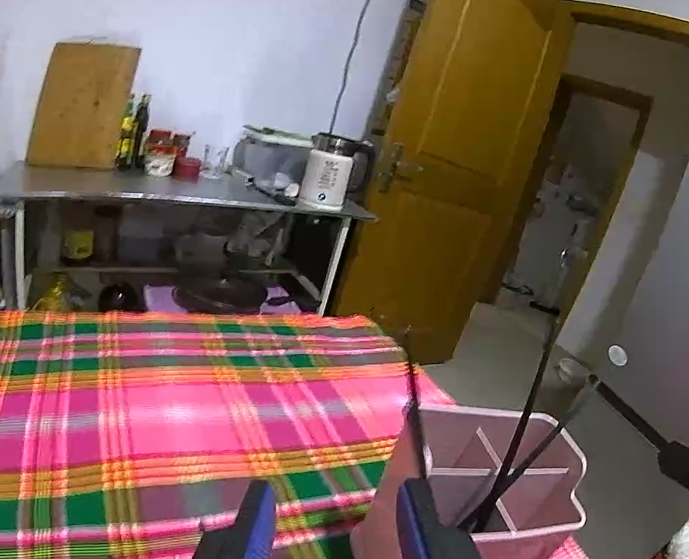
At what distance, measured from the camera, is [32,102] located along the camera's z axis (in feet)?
3.782

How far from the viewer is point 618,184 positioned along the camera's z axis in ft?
8.359

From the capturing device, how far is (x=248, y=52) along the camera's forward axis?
4.850 ft

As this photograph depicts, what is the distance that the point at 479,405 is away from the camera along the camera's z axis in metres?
1.981

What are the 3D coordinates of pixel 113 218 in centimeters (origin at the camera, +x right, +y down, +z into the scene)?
(-76.9, -23.9, 136.9)

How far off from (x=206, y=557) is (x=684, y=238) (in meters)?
1.189

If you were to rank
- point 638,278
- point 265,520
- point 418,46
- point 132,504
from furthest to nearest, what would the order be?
1. point 638,278
2. point 418,46
3. point 132,504
4. point 265,520

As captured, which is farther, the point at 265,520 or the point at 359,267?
the point at 359,267

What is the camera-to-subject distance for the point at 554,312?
3.760 m

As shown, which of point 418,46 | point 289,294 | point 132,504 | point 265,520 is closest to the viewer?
point 265,520

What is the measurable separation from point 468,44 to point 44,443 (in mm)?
1727

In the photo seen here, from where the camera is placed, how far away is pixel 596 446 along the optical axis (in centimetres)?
101.7

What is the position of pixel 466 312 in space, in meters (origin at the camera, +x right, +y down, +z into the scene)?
(0.610, 0.150, 2.188)

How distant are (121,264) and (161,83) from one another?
0.654 m

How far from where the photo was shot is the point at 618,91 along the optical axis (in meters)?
2.487

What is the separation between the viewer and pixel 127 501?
0.292 m

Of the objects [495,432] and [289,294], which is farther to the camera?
[289,294]

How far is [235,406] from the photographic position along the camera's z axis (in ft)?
1.462

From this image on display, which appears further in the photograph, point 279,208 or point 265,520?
point 279,208

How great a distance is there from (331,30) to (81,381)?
1625 mm

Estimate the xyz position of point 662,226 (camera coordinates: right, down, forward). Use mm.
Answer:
(1956, -446, 2278)

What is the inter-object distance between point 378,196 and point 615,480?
1.191 m

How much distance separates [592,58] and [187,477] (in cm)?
353.9
